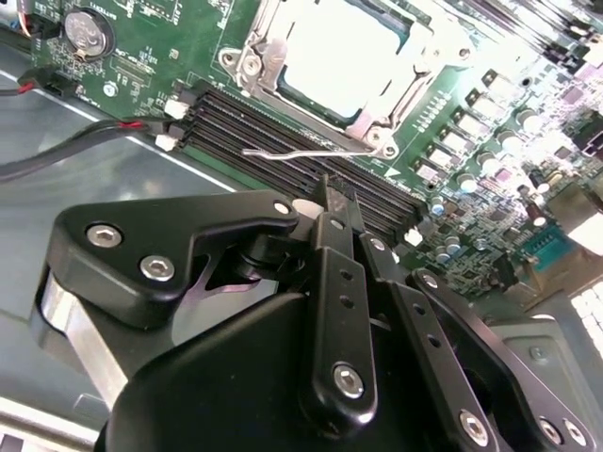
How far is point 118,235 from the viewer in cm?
7.6

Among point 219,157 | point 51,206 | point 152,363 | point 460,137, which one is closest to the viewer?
point 152,363

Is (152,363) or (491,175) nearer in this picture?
(152,363)

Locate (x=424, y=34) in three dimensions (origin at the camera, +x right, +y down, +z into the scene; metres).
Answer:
(0.052, -0.080, 0.156)

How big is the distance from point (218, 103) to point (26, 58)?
0.384 ft

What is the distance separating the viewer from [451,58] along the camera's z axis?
0.17 m

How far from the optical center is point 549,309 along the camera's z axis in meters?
0.20

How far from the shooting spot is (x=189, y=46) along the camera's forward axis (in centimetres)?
18.1

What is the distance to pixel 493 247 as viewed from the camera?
22.6 cm

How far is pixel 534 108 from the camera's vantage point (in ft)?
0.57

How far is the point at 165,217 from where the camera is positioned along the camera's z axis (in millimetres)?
87

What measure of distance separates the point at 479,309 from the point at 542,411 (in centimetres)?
17.6

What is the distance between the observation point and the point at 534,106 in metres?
0.17

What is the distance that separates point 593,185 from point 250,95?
0.593ft

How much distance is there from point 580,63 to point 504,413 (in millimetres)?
138

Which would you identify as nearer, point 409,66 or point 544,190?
point 409,66

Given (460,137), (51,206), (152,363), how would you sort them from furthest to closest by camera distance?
(460,137), (51,206), (152,363)

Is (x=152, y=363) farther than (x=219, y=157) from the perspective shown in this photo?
No

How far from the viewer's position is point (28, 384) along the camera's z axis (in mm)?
107

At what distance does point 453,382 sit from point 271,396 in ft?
0.12

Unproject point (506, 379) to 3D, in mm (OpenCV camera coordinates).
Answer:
(50, 38, 90)

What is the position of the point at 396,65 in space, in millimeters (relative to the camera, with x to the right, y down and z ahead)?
(42, -70, 165)
